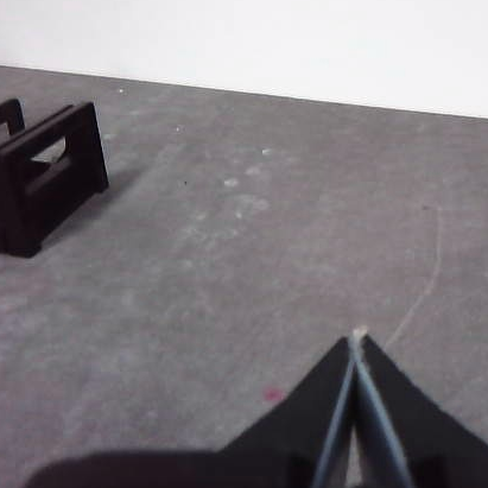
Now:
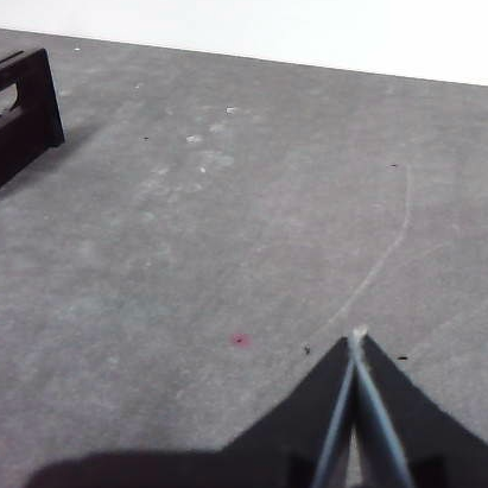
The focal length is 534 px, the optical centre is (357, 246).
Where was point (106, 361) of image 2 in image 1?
[145, 416]
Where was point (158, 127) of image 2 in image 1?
[197, 171]
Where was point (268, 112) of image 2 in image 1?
[302, 153]
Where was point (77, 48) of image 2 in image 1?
[122, 89]
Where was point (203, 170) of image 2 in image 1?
[239, 215]
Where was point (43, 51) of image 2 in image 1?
[90, 104]
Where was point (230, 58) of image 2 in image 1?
[266, 98]
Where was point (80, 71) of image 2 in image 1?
[124, 114]
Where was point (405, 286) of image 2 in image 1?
[436, 338]
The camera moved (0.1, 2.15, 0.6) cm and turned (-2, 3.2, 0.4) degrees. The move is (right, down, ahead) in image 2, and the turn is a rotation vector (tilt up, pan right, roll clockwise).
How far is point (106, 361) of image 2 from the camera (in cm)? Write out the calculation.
Same point in image 1: (145, 416)
Lens distortion: small
Without the rotation = (145, 416) rotated by (2, -3.2, -0.4) degrees = (113, 401)
Disparity in y = 401 - 361 = 40 px
Pixels from centre = 401 - 246 = 155 px
Depth = (focal length * move down - pixels from centre * move ahead) / disparity = (534 * 2.15 - 155 * 0.6) / 40 = (1148.1 - 93) / 40 = 1055.1 / 40 = 26.4 cm
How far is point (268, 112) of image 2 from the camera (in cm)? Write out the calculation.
Same point in image 1: (302, 153)
Lens distortion: small
Without the rotation = (302, 153) rotated by (2, -3.2, -0.4) degrees = (270, 133)
Disparity in y = 133 - 112 = 21 px
Pixels from centre = 133 - 246 = -113 px
Depth = (focal length * move down - pixels from centre * move ahead) / disparity = (534 * 2.15 - (-113) * 0.6) / 21 = (1148.1 - (-67.8)) / 21 = 1215.9 / 21 = 57.9 cm
